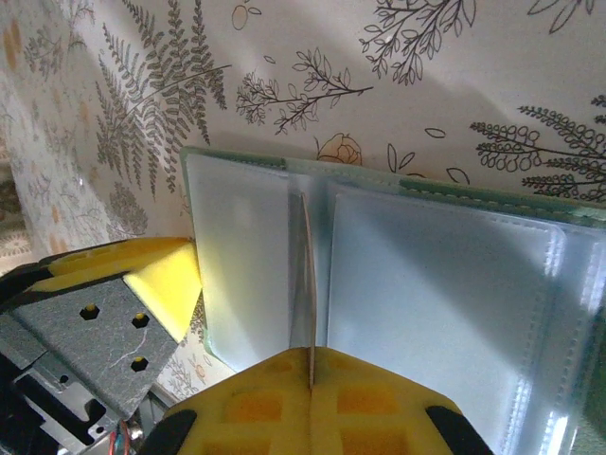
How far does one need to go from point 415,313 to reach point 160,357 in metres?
0.104

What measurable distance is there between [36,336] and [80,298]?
0.018 m

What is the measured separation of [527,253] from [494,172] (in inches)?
0.75

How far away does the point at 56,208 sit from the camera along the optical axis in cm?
36.3

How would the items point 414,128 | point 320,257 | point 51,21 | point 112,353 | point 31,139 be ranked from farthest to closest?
1. point 31,139
2. point 51,21
3. point 112,353
4. point 320,257
5. point 414,128

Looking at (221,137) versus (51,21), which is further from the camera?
(51,21)

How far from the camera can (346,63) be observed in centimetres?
10.3

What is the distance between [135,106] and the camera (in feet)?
0.649

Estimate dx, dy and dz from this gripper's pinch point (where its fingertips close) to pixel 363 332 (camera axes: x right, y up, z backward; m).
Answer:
(0.016, 0.004, -0.018)

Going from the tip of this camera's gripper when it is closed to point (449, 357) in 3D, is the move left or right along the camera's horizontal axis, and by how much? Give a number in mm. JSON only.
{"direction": "right", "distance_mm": 36}

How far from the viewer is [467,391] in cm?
9.4

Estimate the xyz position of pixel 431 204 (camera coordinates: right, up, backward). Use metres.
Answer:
(0.030, 0.005, -0.088)

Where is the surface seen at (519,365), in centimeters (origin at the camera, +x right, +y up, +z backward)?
(4.9, -3.1, -8.3)

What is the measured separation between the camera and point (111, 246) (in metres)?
0.179

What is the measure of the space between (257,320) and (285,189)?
0.194 feet

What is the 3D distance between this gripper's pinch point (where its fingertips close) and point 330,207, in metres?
0.045

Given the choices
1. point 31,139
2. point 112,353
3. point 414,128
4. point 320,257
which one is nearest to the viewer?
point 414,128

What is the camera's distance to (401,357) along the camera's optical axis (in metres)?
0.105

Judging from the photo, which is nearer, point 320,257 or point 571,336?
point 571,336

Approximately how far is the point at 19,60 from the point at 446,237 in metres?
0.424

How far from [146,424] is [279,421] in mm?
285

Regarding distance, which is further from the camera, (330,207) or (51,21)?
(51,21)

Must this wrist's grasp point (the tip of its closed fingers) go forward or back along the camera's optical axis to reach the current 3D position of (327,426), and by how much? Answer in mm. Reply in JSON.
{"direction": "back", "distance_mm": 35}

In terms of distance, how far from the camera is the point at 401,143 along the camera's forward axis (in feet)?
0.318

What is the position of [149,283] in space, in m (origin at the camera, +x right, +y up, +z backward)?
(-0.060, -0.022, -0.140)

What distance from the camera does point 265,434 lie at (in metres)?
0.058

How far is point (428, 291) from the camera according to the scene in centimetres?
9.3
